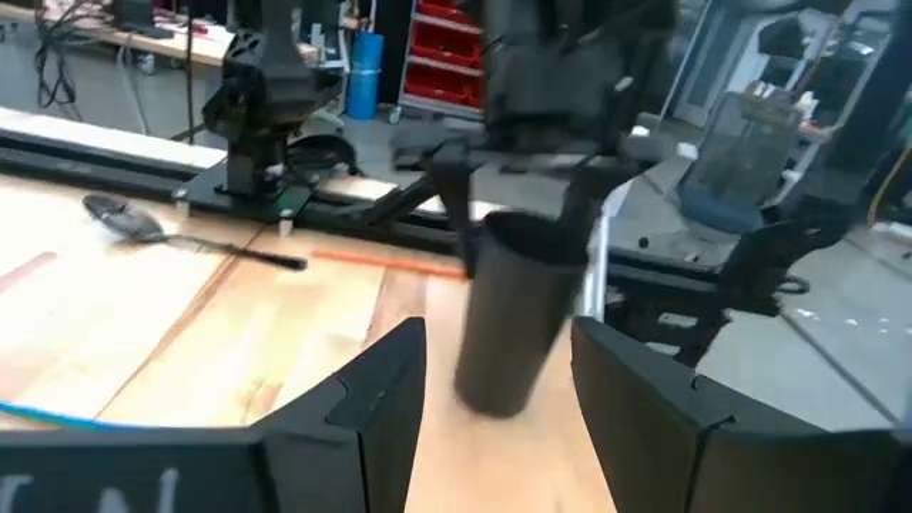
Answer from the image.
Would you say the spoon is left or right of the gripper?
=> Left
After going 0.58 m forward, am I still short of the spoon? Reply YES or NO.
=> NO
